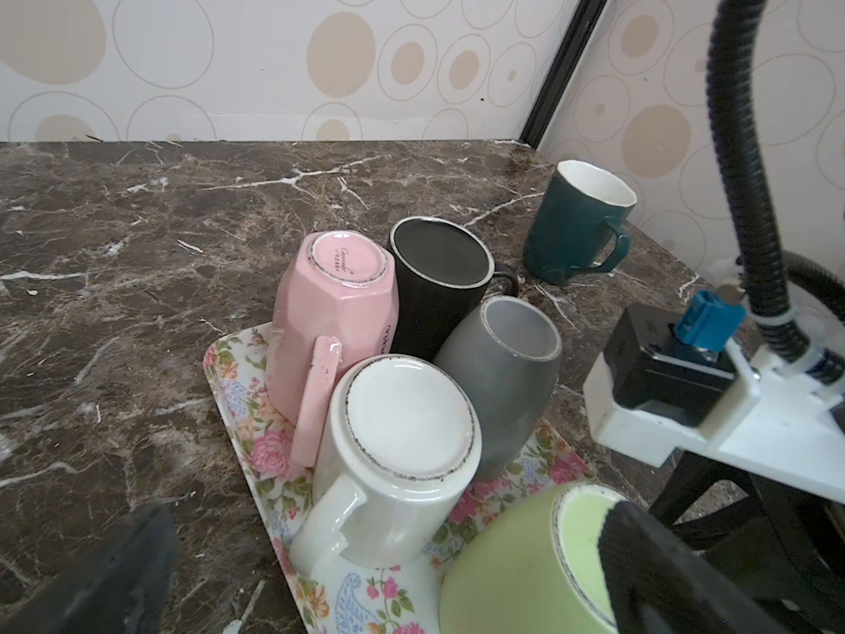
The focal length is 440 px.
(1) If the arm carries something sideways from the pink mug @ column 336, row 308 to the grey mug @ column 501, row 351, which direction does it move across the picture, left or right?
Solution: right
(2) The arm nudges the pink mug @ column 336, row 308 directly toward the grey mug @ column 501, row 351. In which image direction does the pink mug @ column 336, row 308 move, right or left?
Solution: right
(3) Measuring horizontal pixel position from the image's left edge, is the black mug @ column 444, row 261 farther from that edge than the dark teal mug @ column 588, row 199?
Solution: no
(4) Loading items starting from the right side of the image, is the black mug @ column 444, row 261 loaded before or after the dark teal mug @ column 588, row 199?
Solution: after
